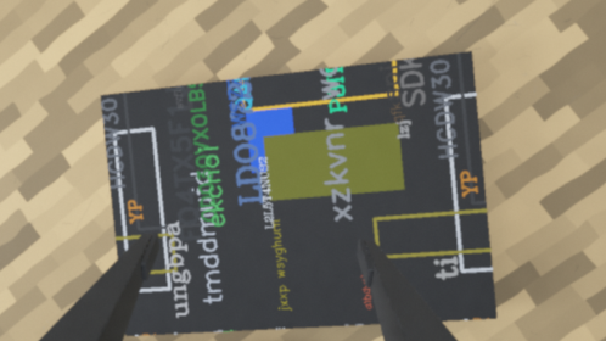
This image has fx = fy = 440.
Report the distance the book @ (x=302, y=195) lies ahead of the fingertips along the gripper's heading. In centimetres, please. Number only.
4.7

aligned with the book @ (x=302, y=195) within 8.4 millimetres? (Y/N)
N.

